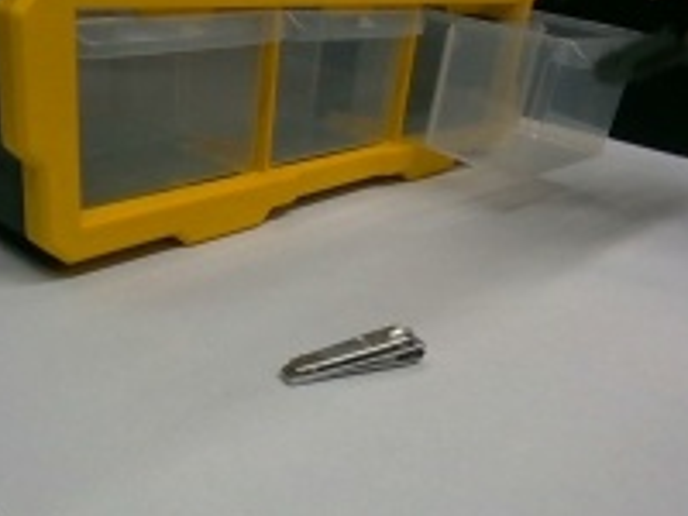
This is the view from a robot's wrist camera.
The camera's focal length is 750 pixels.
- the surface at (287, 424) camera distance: 242 mm
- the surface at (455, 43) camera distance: 450 mm
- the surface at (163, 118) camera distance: 341 mm
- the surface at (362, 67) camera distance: 443 mm
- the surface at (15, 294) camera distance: 297 mm
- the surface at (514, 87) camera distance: 439 mm
